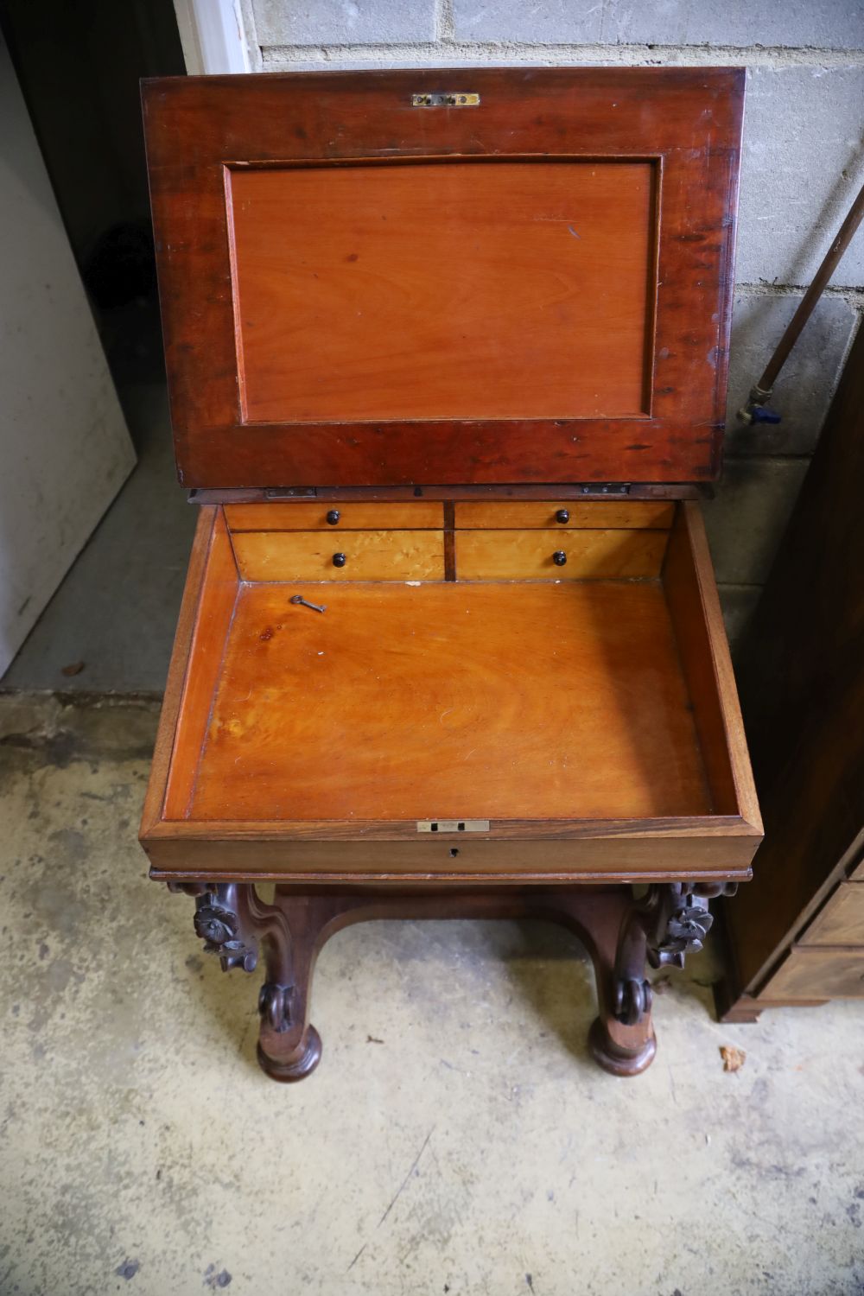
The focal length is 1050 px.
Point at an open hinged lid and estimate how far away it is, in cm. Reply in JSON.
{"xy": [444, 275], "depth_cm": 97.3}
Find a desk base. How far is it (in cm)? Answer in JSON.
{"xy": [568, 906], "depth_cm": 128.2}
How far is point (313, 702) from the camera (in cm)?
98.2
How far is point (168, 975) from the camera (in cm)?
130.4
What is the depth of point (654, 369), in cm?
97.4
